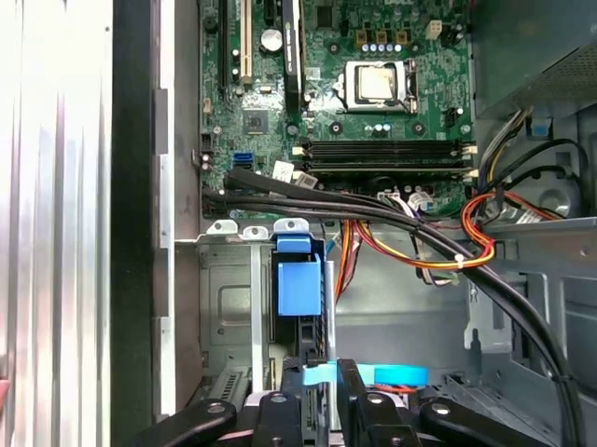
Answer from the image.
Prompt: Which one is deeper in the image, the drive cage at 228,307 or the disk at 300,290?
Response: The drive cage

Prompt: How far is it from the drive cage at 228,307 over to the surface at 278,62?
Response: 23cm

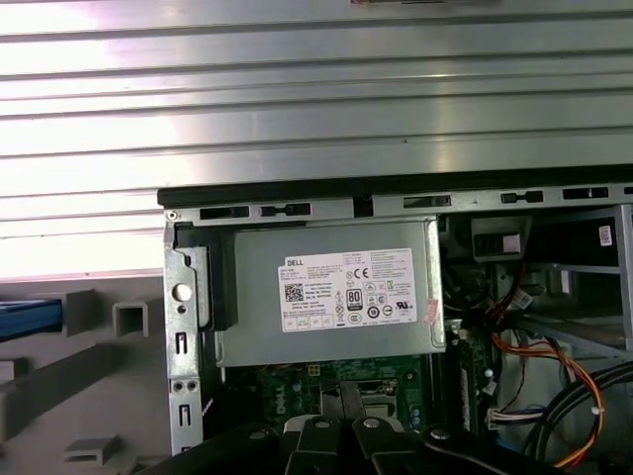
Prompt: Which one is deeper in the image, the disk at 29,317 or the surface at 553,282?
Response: The surface at 553,282

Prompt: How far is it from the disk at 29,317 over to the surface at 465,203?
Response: 32cm

